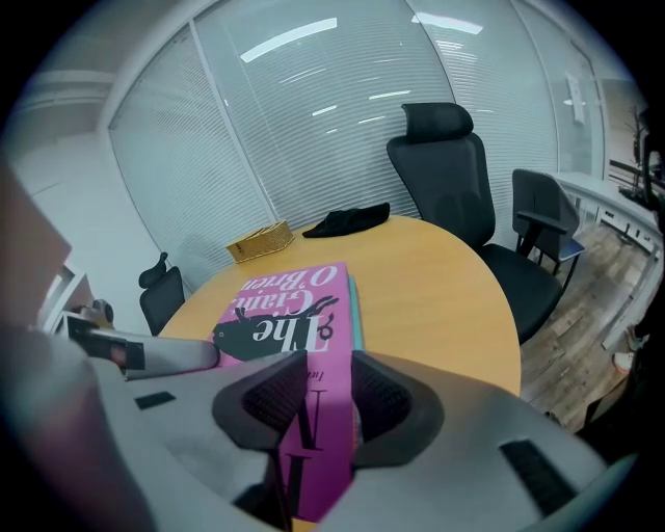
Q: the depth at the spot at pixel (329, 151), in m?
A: ~0.596 m.
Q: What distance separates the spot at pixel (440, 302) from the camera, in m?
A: ~0.177 m.
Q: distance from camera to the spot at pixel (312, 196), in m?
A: ~0.711 m.
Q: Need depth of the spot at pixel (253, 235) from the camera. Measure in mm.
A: ~594 mm.
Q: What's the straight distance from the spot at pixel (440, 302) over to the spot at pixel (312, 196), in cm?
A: ~70.7 cm.
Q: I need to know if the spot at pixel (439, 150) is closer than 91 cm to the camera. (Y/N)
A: Y.
